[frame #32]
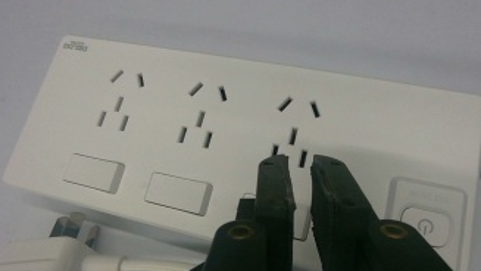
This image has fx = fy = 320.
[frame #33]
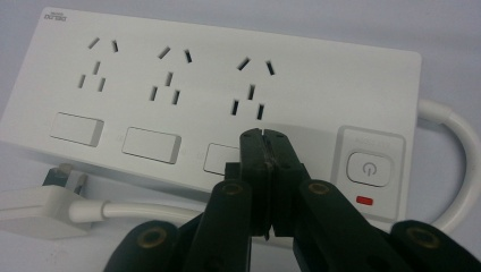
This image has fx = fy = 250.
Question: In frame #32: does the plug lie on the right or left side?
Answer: Left

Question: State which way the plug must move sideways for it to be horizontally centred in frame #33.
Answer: Right

